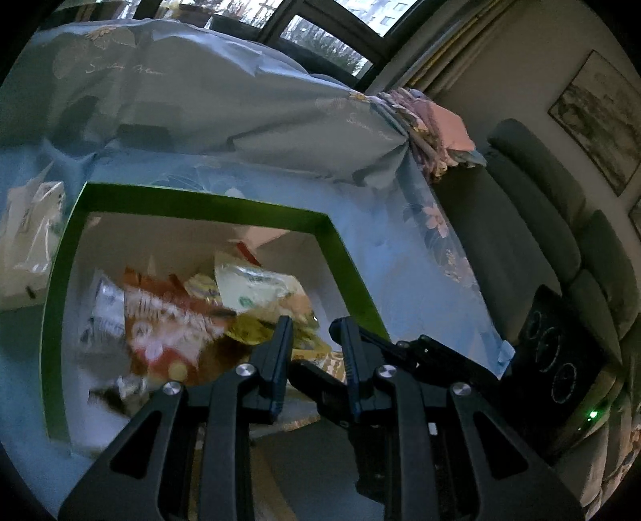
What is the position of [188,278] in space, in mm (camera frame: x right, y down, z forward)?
(-124, 16, 206)

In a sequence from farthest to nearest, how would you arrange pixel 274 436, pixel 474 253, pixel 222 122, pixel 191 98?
pixel 474 253, pixel 222 122, pixel 191 98, pixel 274 436

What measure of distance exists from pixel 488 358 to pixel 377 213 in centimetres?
45.3

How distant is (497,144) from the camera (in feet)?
2.510

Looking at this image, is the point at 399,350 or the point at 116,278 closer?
the point at 399,350

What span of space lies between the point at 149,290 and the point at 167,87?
373mm

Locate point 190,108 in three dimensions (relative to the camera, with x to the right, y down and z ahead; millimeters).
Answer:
(-223, -261, 313)

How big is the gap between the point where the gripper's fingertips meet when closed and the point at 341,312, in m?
0.128

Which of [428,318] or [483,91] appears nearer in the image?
[428,318]

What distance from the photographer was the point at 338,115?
0.489m

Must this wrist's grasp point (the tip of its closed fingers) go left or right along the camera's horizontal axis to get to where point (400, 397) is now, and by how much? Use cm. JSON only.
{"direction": "right", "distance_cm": 2.4}

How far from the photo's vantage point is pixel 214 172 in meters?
0.324

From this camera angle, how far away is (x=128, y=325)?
4.03 inches

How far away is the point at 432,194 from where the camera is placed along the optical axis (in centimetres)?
66.5

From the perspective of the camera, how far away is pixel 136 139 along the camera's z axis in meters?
0.265

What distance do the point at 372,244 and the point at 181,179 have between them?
1.087 ft

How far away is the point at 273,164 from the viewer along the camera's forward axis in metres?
0.423

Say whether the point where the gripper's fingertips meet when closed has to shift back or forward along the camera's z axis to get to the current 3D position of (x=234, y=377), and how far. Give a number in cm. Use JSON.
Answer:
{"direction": "back", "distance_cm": 5.7}

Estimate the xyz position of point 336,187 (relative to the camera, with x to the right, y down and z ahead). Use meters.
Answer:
(0.032, -0.157, 0.499)

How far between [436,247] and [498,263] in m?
0.296

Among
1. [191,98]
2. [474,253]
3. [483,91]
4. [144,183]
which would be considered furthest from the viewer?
[483,91]

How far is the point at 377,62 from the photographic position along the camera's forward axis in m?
1.002

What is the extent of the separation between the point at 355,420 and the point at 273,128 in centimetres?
48.5

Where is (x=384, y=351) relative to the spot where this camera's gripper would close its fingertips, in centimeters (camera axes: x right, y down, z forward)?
(3.6, 1.6, 0.1)

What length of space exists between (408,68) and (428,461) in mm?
1443

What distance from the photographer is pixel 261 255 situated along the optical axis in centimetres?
27.3

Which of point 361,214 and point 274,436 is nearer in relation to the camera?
point 274,436
